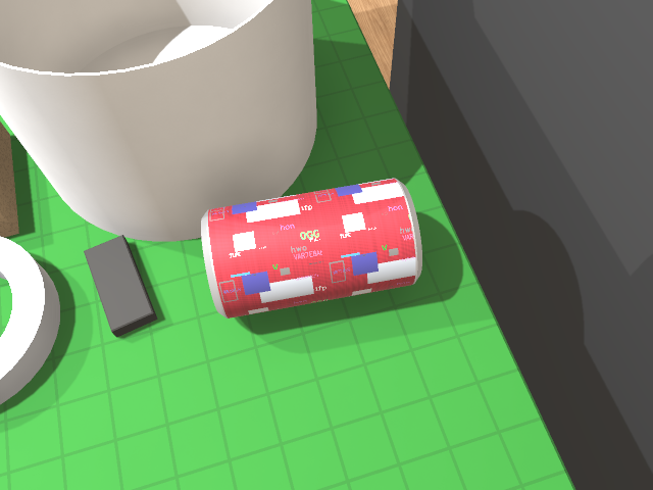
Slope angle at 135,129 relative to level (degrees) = 90
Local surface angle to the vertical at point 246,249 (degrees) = 71
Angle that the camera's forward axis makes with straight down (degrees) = 29
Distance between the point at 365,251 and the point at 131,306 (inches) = 6
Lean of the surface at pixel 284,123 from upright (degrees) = 0
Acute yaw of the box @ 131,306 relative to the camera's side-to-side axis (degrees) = 64
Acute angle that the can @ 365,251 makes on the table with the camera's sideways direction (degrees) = 11
